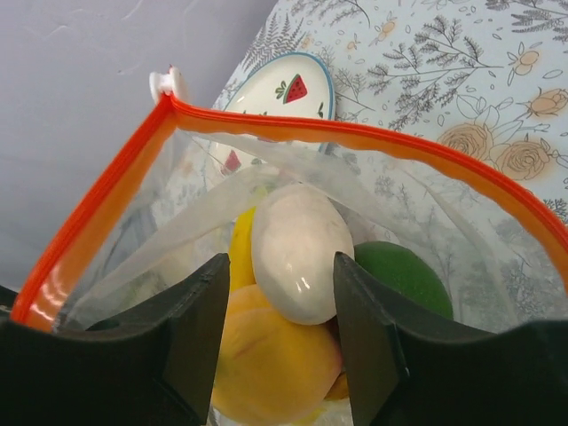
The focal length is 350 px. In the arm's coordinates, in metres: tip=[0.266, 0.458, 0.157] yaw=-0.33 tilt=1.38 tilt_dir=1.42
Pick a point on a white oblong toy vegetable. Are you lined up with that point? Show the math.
White oblong toy vegetable: at (300, 231)
Where the gripper would land, going straight down: (311, 271)
Error right in the image: about -0.006 m
Error up in the image: about 0.022 m
Image right, in the arm's axes = (cos(yaw), sin(yaw)) = (cos(-0.33), sin(-0.33)) = (0.946, -0.324)
Image up, in the arm's axes = (-sin(yaw), cos(yaw)) = (0.324, 0.946)
Move = error right * image right + error up * image up = -0.006 * (0.946, -0.324) + 0.022 * (0.324, 0.946) = (0.001, 0.023) m
New position = tip + move = (0.266, 0.458) + (0.001, 0.023) = (0.267, 0.481) m
Distance to move = sqrt(0.001^2 + 0.023^2) = 0.023 m
Lined up (within 0.02 m)? 0.023 >= 0.02, so no
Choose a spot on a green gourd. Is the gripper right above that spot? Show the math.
Green gourd: at (387, 261)
Where the gripper would land, going straight down: (311, 271)
Error right in the image: about 0.013 m
Error up in the image: about 0.014 m
Image right, in the arm's axes = (cos(yaw), sin(yaw)) = (cos(-0.33), sin(-0.33)) = (0.946, -0.324)
Image up, in the arm's axes = (-sin(yaw), cos(yaw)) = (0.324, 0.946)
Move = error right * image right + error up * image up = 0.013 * (0.946, -0.324) + 0.014 * (0.324, 0.946) = (0.017, 0.009) m
New position = tip + move = (0.266, 0.458) + (0.017, 0.009) = (0.283, 0.467) m
Distance to move = sqrt(0.017^2 + 0.009^2) = 0.019 m
Lined up (within 0.02 m)? 0.019 < 0.02, so yes
